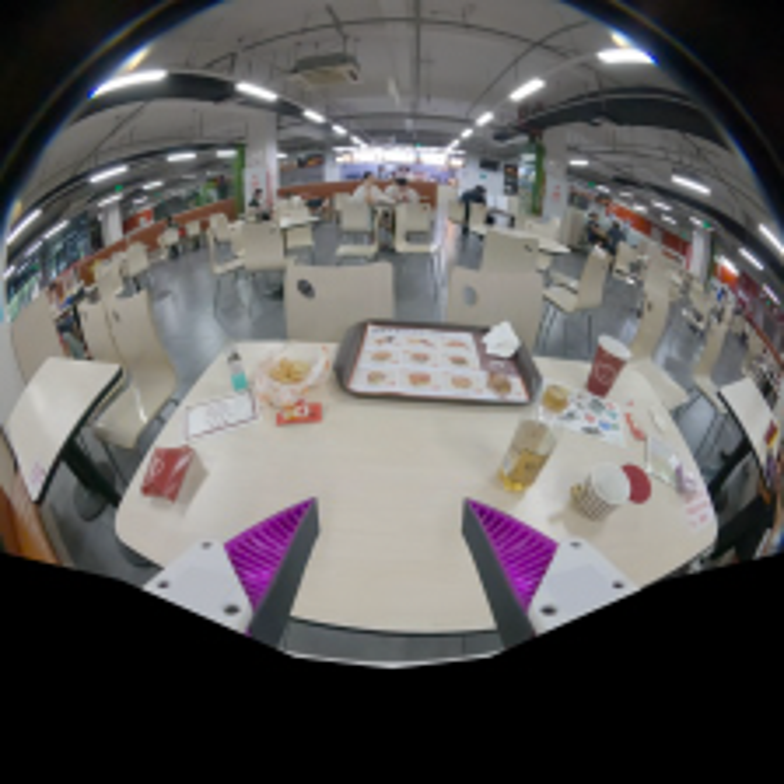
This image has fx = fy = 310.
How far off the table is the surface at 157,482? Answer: 33 mm
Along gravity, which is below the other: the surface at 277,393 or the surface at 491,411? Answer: the surface at 491,411
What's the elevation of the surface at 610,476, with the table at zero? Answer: 39 mm
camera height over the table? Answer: 385 mm
